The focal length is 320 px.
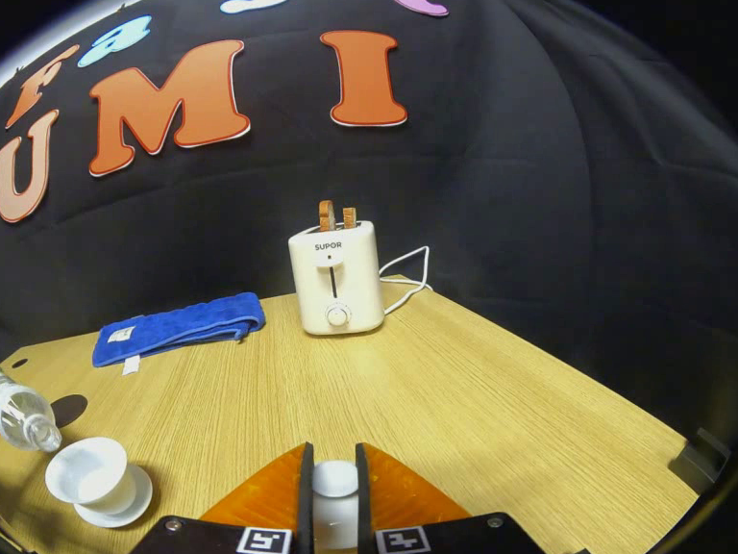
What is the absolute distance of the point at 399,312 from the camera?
52.7cm

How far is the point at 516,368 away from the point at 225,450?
1.023 feet

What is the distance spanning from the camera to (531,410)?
229 mm

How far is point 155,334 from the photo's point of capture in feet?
1.450

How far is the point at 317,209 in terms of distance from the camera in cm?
62.3

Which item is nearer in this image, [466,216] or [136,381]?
[136,381]

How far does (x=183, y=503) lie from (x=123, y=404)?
0.707ft

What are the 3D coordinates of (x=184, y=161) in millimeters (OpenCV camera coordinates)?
(-355, -281, 498)

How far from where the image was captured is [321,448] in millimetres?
210

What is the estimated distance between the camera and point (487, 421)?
22.5 centimetres

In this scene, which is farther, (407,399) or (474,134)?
(474,134)

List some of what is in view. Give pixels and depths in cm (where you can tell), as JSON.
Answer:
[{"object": "cup", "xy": [89, 468]}, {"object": "folded blue towel", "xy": [179, 327], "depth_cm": 46.0}, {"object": "bottle", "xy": [12, 413]}, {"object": "white teacup lid", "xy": [334, 483], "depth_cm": 9.5}, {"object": "cream toaster", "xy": [335, 276], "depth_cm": 42.6}]

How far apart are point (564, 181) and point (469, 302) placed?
0.407 meters

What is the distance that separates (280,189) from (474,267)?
47.7 centimetres

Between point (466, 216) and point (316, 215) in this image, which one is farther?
point (466, 216)

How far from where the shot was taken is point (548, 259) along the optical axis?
0.582m

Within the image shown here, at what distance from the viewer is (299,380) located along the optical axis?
1.073 ft

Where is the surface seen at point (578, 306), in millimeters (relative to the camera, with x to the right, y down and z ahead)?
(459, 52, 548)
